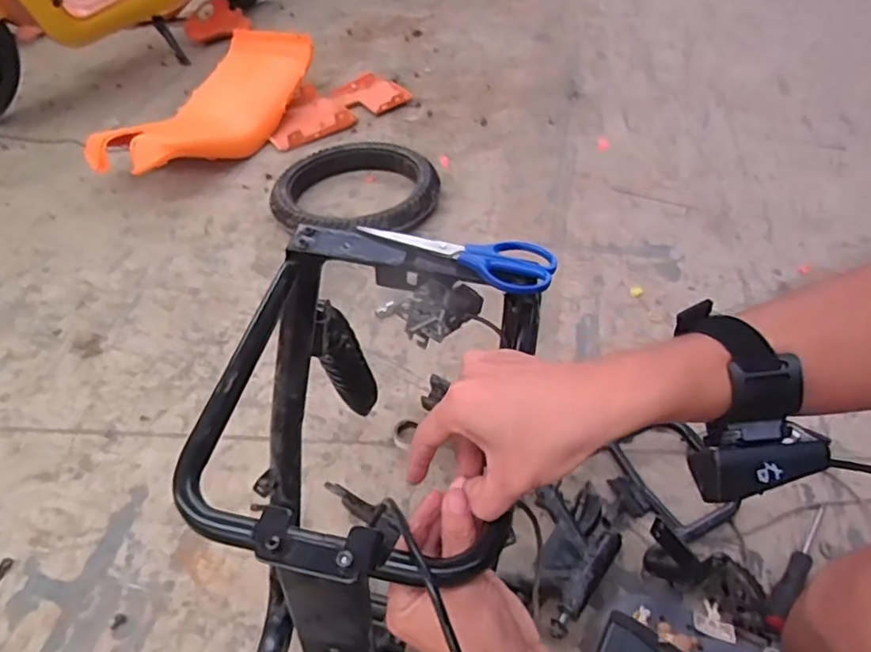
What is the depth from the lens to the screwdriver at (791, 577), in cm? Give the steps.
Edge pixels: (825, 510), (766, 625)
Real span across the line of sight ≈ 15.3 cm
Apparent span = √((825 − 766)² + (625 − 510)²) = 129 px
Focal length ≈ 630 px
Distance from the camera = focal length × real span / apparent span = 630 × 15.3 / 129 = 74.7 cm
